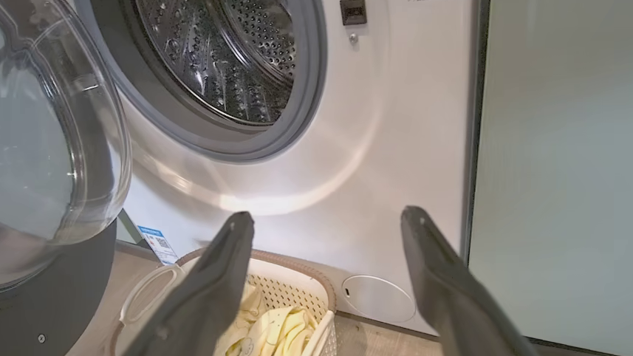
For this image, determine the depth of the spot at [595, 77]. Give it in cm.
24.5 cm

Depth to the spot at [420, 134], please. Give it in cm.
32.9 cm

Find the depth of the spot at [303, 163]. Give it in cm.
43.7 cm

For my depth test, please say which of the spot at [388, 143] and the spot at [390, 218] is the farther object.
the spot at [390, 218]

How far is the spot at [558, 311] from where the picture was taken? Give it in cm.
39.6 cm

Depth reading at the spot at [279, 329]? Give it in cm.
48.8 cm

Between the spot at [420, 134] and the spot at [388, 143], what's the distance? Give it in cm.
3.3 cm

